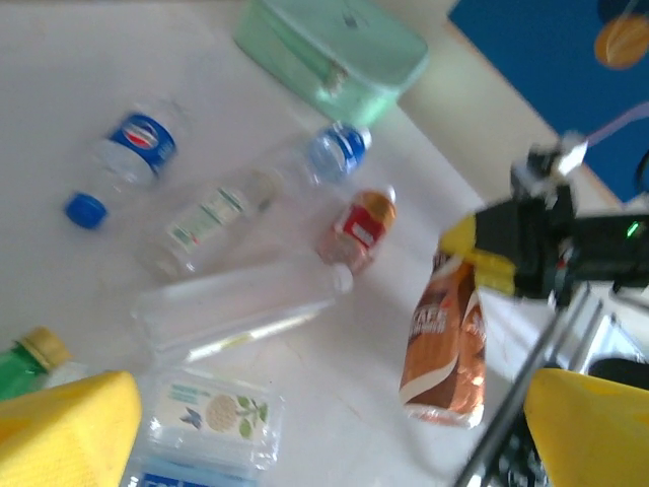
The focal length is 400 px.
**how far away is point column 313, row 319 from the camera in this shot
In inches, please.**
16.4

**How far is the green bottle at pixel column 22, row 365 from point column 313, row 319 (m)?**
0.244

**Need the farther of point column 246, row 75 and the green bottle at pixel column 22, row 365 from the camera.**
point column 246, row 75

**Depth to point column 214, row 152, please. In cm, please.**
46.8

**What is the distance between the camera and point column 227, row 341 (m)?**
0.324

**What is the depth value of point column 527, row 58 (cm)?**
60.8

